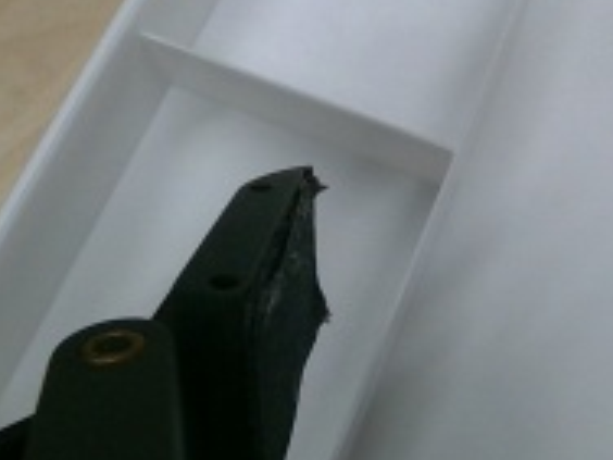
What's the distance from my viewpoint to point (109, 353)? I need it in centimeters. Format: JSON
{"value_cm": 7.5}
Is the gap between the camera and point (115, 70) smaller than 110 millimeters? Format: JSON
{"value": false}
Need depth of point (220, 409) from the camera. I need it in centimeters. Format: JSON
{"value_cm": 7.8}
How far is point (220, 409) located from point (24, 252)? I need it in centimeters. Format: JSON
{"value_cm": 9.8}
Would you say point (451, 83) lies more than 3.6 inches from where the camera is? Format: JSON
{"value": true}
